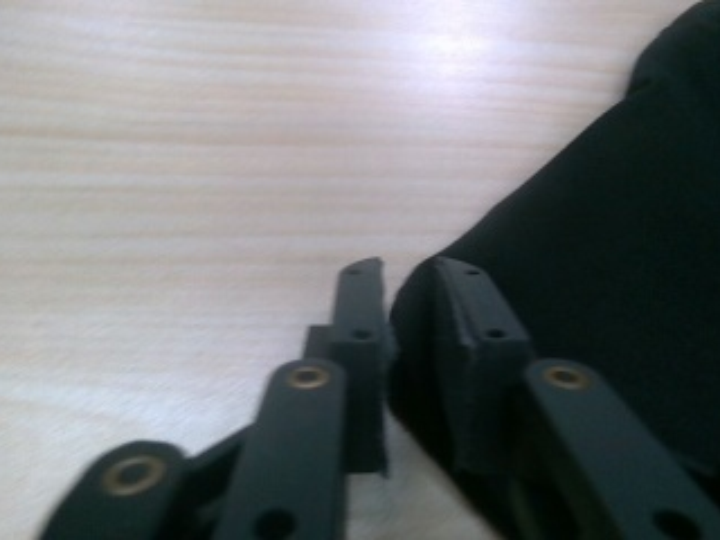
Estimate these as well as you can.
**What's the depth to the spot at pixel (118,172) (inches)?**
roughly 5.1 in

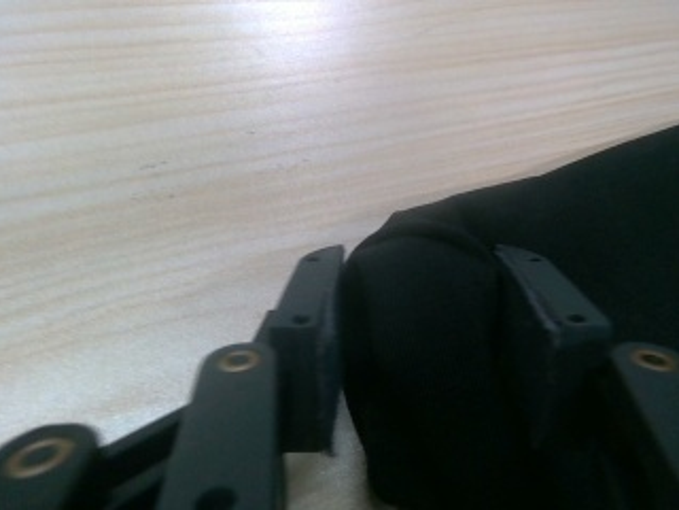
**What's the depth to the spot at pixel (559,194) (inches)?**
roughly 4.6 in

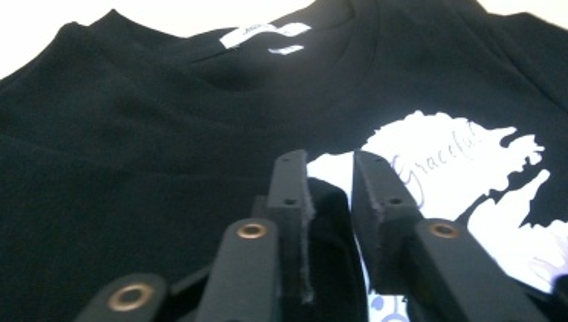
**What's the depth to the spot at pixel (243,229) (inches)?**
roughly 2.8 in

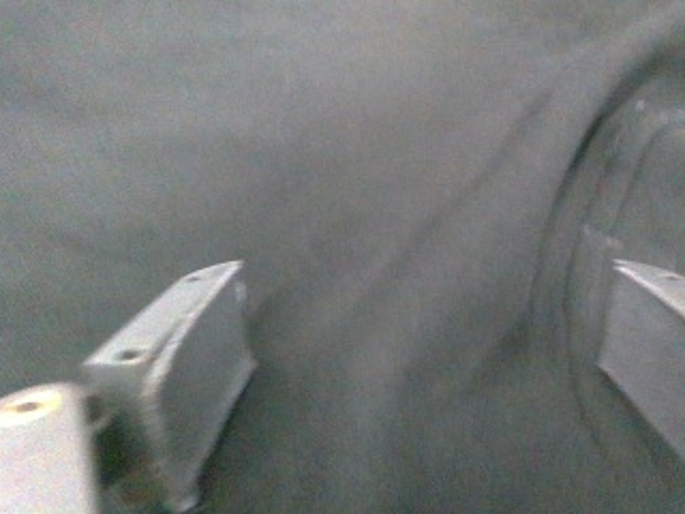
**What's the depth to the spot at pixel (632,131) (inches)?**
roughly 5.8 in

